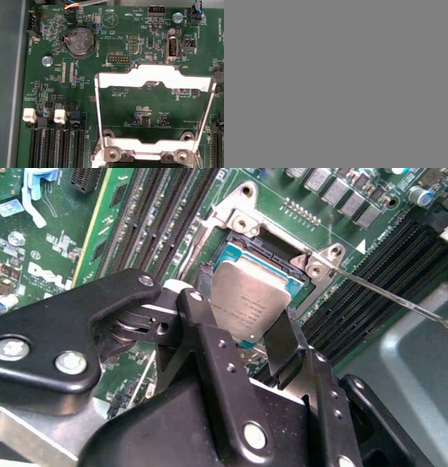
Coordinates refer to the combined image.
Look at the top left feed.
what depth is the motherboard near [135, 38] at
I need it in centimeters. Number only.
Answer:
17.8
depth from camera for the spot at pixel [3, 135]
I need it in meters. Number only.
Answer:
0.159
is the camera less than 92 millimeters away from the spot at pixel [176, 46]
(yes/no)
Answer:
No.
